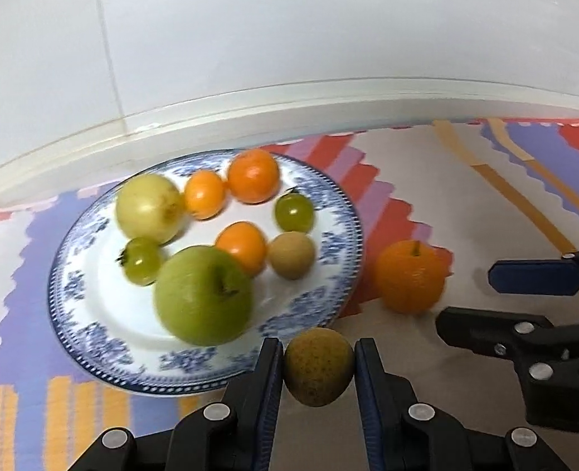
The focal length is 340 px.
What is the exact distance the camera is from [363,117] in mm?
324

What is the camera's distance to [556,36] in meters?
0.304

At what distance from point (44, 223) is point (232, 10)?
24.8cm

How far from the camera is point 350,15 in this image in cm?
26.5

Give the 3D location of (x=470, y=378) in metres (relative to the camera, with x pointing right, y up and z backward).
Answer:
(0.091, -0.072, -0.145)

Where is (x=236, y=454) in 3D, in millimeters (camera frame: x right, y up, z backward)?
(-13, -48, -64)

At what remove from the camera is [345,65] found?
29.9cm

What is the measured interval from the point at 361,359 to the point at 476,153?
1.009ft

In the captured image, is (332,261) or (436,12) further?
(436,12)

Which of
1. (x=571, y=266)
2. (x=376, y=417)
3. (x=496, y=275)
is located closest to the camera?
(x=376, y=417)

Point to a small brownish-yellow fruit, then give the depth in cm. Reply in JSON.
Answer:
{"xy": [318, 366], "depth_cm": 10.3}

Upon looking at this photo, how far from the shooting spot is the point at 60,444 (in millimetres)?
125

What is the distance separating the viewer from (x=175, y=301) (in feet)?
0.467

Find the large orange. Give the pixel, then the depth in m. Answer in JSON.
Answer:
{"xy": [410, 277], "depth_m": 0.163}

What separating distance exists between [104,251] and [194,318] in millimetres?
125

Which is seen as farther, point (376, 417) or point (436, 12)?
point (436, 12)

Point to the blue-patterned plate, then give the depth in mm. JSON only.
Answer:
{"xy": [345, 239], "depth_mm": 210}

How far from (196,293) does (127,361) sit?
0.192 feet

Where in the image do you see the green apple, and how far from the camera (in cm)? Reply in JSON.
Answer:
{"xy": [204, 295], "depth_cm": 14.5}

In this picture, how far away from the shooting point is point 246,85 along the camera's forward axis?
0.953 feet

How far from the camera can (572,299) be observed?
173 mm
